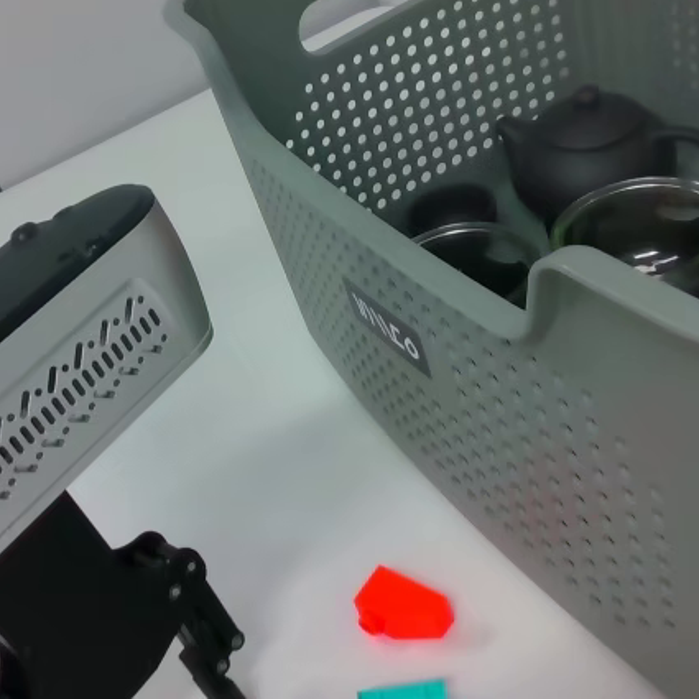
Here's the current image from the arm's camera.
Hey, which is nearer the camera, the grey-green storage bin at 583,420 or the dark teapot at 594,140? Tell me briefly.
The grey-green storage bin.
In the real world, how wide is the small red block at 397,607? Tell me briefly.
I'd say 23 mm.
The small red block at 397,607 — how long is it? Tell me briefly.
I'd put the small red block at 397,607 at 34 mm.
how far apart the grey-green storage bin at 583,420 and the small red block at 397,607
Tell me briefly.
It's about 141 mm.
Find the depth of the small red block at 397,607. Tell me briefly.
Close to 377 mm.
